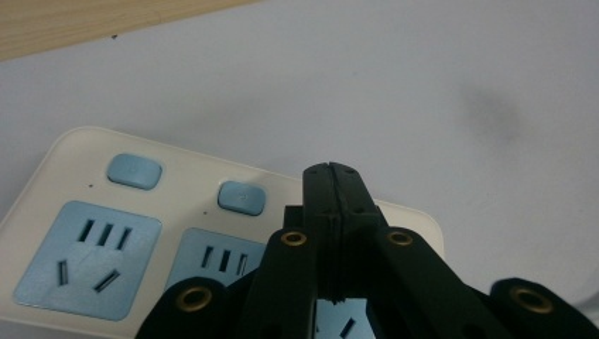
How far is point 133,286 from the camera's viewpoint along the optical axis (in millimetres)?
102

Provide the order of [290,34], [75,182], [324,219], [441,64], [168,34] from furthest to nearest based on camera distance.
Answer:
1. [441,64]
2. [290,34]
3. [168,34]
4. [75,182]
5. [324,219]

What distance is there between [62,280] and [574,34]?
17.56 inches

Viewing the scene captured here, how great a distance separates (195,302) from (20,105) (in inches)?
6.32

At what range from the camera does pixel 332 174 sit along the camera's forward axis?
11.1 cm

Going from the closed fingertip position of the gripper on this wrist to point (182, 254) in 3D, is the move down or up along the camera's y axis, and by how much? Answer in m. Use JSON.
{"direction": "down", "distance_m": 0.023}

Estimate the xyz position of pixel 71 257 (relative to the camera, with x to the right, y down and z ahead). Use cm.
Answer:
(-7.6, 2.9, 10.1)

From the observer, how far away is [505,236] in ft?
0.606

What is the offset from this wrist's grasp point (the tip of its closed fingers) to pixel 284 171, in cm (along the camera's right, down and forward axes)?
(-1.8, -0.6, 5.4)

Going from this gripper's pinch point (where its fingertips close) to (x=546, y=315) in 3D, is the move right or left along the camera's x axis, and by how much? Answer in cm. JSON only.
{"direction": "right", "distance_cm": 3.3}

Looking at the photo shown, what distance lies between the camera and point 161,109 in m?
0.166

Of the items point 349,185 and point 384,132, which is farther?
point 384,132

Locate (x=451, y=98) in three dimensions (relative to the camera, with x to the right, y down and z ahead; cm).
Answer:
(11.2, -5.3, 22.5)

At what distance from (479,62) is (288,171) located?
0.646 ft

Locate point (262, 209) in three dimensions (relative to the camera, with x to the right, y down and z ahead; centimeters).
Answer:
(-1.5, 1.6, 12.3)

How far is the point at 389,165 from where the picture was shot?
0.186 metres

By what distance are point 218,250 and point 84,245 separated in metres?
0.045

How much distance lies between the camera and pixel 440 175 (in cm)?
19.2

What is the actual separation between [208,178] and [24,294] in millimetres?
67

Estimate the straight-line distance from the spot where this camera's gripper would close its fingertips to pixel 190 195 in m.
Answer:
0.053

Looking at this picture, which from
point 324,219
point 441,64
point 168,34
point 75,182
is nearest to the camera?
point 324,219

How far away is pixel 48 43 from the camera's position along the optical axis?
191 mm

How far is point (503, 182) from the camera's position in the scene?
203mm

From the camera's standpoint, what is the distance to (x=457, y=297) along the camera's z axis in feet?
0.179

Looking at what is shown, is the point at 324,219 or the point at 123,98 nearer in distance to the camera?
the point at 324,219

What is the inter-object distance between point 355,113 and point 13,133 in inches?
7.07

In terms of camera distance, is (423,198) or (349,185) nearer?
(349,185)
